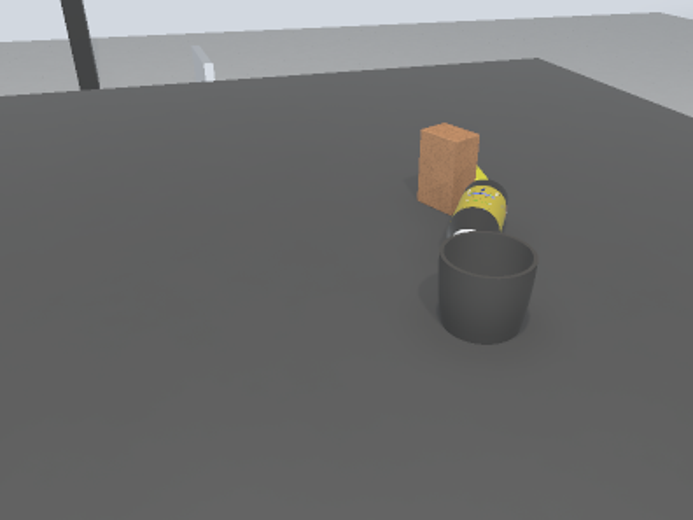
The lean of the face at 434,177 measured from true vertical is 0°.
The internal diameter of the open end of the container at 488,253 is 6 cm.
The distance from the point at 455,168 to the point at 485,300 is 20 cm.
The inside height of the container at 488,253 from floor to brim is 5 cm.
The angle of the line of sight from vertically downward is 60°.
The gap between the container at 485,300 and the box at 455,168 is 14 cm.
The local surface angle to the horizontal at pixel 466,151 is 90°.
